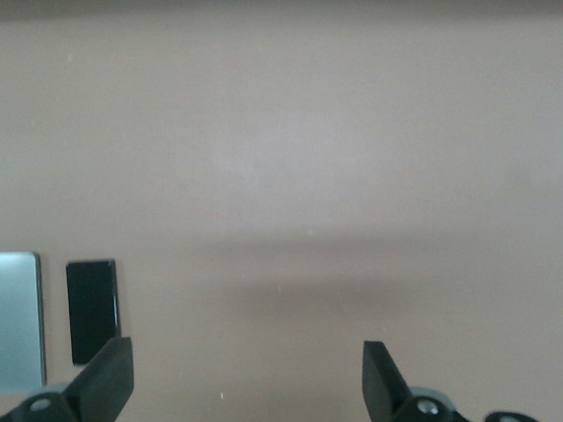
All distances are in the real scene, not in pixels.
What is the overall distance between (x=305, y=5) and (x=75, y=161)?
0.403 m

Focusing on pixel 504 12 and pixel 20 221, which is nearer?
pixel 504 12

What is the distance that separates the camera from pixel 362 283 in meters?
0.567

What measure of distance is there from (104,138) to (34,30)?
0.619ft

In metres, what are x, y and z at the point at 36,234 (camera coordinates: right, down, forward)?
(-0.366, 0.035, 0.579)

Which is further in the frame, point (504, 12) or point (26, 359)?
point (26, 359)

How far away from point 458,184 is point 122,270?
0.504 metres

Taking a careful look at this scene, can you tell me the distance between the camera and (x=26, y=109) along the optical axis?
57.0 cm

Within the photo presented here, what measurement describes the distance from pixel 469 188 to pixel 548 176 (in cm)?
11.2

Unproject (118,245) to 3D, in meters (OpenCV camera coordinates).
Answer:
(-0.240, 0.051, 0.576)

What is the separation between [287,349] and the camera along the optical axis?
57.5 centimetres

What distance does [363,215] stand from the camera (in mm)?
562

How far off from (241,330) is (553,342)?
45.0 cm

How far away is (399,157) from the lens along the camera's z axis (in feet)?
1.827

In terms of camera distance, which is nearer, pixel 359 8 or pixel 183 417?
pixel 359 8

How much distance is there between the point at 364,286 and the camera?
567 mm

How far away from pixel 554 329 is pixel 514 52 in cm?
39.9

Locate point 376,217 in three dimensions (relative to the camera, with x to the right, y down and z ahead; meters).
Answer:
(0.135, 0.009, 0.562)

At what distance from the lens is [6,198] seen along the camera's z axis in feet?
1.895

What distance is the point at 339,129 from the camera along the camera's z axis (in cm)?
55.8

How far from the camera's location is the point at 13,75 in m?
0.568
